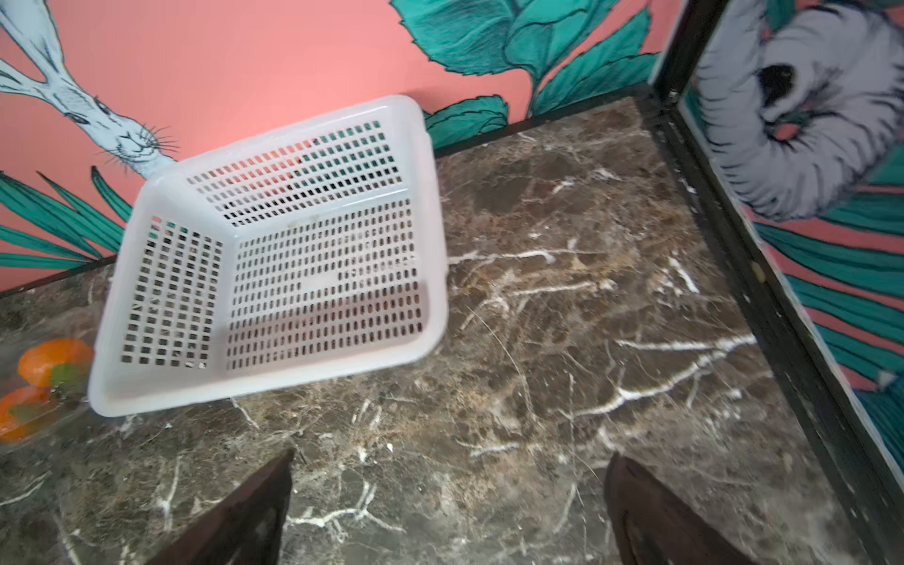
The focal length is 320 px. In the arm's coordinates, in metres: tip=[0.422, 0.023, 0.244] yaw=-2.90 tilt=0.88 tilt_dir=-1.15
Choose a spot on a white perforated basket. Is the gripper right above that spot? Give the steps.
White perforated basket: at (264, 386)
Going straight down, the gripper lands at: (500, 444)
Gap right in the image ~ -0.184 m
Gap up in the image ~ 0.041 m
Image right, in the arm's axes = (cos(yaw), sin(yaw)) = (cos(-2.90), sin(-2.90)) = (-0.971, -0.239)
Image up, in the arm's axes = (-sin(yaw), cos(yaw)) = (0.239, -0.971)
Move = gap right * image right + gap up * image up = -0.184 * (-0.971, -0.239) + 0.041 * (0.239, -0.971) = (0.188, 0.004) m
Goal = tip + move = (0.422, 0.023) + (0.188, 0.004) = (0.610, 0.027) m
Length of the move = sqrt(0.188**2 + 0.004**2) = 0.188 m
Lined up (within 0.02 m)? 0.188 >= 0.02, so no
